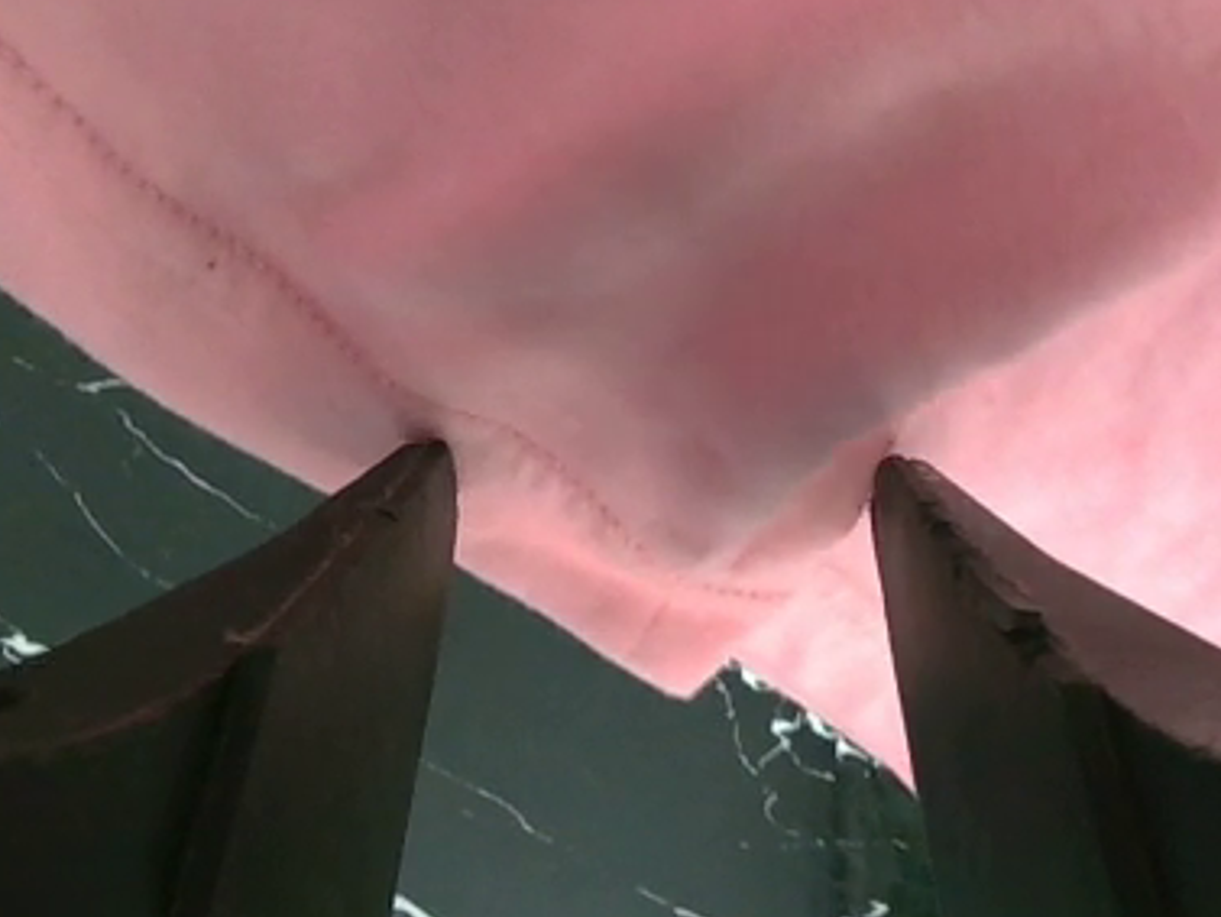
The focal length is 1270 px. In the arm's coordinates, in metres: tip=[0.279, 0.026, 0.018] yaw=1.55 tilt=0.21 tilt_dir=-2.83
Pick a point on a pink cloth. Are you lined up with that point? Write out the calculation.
Pink cloth: pixel (694, 21)
Where the gripper would land: (665, 486)
Offset right in the image: about 0.003 m
Offset up in the image: about 0.058 m
Image right, in the arm's axes = (cos(yaw), sin(yaw)) = (cos(1.55), sin(1.55)) = (0.021, 1.000)
Image up, in the arm's axes = (-sin(yaw), cos(yaw)) = (-1.000, 0.021)
Move = offset right * image right + offset up * image up = 0.003 * (0.021, 1.000) + 0.058 * (-1.000, 0.021) = (-0.058, 0.004) m
Target = tip + move = (0.279, 0.026) + (-0.058, 0.004) = (0.221, 0.030) m
Length of the move = sqrt((-0.058)^2 + 0.004^2) = 0.058 m
Lined up (within 0.02 m)? 0.058 >= 0.02, so no
